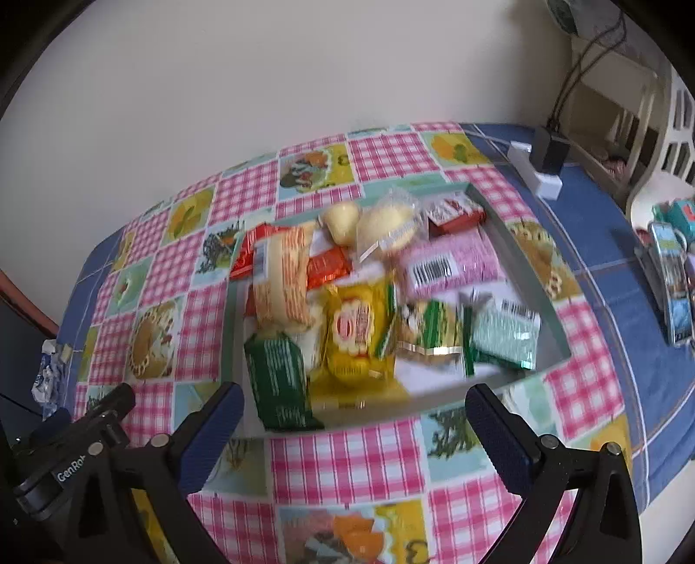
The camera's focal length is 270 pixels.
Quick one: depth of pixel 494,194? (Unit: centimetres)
29.7
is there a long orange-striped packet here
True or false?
True.
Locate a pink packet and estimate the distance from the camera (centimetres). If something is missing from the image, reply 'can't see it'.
452,263, 21.1 centimeters
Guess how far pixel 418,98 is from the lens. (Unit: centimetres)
37.3
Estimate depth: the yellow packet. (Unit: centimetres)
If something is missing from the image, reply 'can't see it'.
18.6
